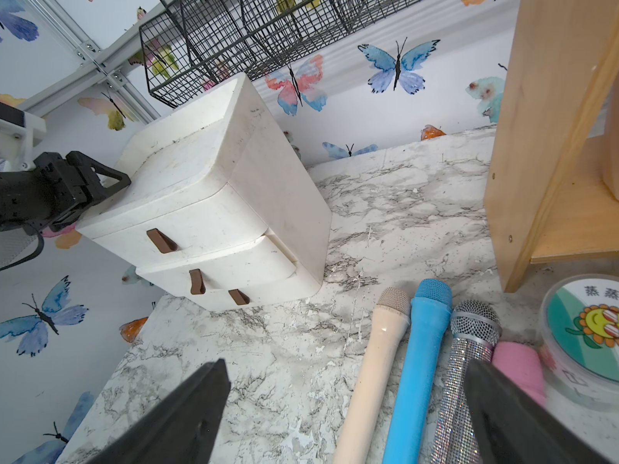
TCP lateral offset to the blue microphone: Right: 11 centimeters.
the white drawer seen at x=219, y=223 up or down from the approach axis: Down.
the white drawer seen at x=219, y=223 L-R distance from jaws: Left: 15 centimeters.
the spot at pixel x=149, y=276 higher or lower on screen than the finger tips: Higher.
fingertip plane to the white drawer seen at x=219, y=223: 22 centimeters.
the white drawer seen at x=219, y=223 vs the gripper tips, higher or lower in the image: Higher.
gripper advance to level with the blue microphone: 18 centimeters.
